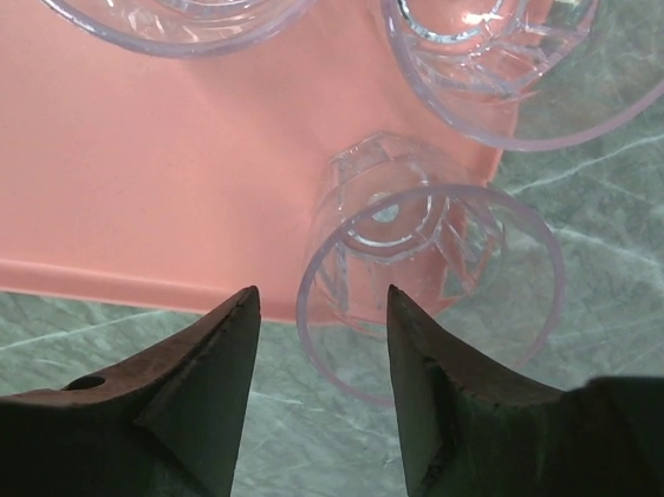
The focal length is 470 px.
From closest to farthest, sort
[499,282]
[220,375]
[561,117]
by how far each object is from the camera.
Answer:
[220,375], [561,117], [499,282]

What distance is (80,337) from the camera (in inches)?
9.91

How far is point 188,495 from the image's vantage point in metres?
0.083

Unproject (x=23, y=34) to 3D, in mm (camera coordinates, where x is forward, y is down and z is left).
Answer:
(178, -83, 119)

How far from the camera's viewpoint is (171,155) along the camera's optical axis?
8.04 inches

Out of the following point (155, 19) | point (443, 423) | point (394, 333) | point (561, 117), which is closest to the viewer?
point (443, 423)

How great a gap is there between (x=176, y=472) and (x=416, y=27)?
17.6 centimetres

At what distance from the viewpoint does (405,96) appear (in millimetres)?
198

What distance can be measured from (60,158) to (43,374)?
0.133 meters

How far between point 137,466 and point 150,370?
0.86 inches

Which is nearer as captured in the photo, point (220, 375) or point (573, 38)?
point (220, 375)

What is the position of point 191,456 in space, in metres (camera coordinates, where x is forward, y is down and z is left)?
(0.083, 0.037, 0.025)

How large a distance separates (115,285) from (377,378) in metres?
0.156

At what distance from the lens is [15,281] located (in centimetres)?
22.2

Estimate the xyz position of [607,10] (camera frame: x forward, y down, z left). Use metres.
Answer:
(0.189, -0.100, -0.115)

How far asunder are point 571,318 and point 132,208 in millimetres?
245

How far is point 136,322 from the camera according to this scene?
0.818 ft

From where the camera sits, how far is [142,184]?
210 millimetres

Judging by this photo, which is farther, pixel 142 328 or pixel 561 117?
pixel 142 328

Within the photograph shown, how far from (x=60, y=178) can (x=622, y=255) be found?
285 millimetres

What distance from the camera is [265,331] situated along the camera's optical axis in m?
0.258

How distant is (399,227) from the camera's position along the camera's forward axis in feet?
0.723

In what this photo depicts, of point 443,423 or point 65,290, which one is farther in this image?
point 65,290
